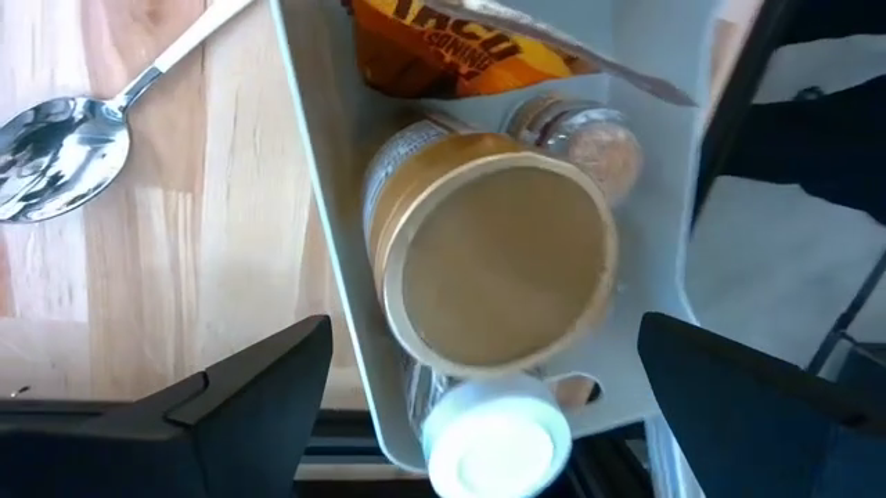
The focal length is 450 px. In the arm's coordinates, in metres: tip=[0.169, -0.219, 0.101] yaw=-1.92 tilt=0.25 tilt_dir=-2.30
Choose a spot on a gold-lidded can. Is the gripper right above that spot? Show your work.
Gold-lidded can: at (494, 263)
Where the gripper would land: (475, 307)
Offset right in the picture ≈ 0.005 m
Offset up in the picture ≈ 0.012 m
Picture right, in the arm's axes = (cos(yaw), sin(yaw)) = (cos(-1.92), sin(-1.92)) = (-0.342, -0.940)
Picture up, in the arm's axes = (-sin(yaw), cos(yaw)) = (0.940, -0.342)
Move = offset right × picture right + offset up × picture up = 0.005 × (-0.342, -0.940) + 0.012 × (0.940, -0.342) = (0.010, -0.009) m
Target = tip + move = (0.169, -0.219) + (0.010, -0.009) = (0.179, -0.228) m
Length of the move = √(0.010² + (-0.009)²) = 0.013 m
Lined up (within 0.02 m)? 0.013 < 0.02, so yes
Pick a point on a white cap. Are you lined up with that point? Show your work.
White cap: at (494, 441)
Where the gripper would land: (475, 307)
Offset right in the picture ≈ 0.004 m
Offset up in the picture ≈ -0.039 m
Picture right, in the arm's axes = (cos(yaw), sin(yaw)) = (cos(-1.92), sin(-1.92)) = (-0.342, -0.940)
Picture up, in the arm's axes = (-sin(yaw), cos(yaw)) = (0.940, -0.342)
Move = offset right × picture right + offset up × picture up = 0.004 × (-0.342, -0.940) + (-0.039) × (0.940, -0.342) = (-0.038, 0.010) m
Target = tip + move = (0.169, -0.219) + (-0.038, 0.010) = (0.131, -0.209) m
Length of the move = √((-0.038)² + 0.010²) = 0.039 m
Lined up (within 0.02 m)? 0.039 ≥ 0.02, so no
